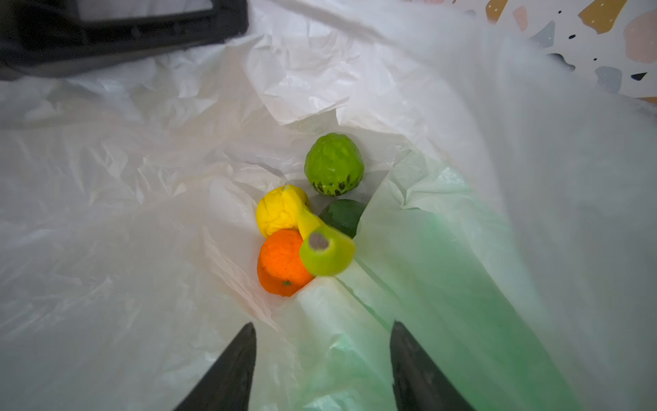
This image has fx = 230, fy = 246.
depth at the spot at <557, 86>: 0.35 m
depth margin the spot at <480, 18> over the spot at <453, 396>: 0.31 m
the spot at <259, 336> observed depth: 0.23 m
measured depth of the spot at <277, 242>: 0.25 m
distance from camera to the spot at <277, 225>: 0.26 m
camera depth of the spot at <260, 215>: 0.27 m
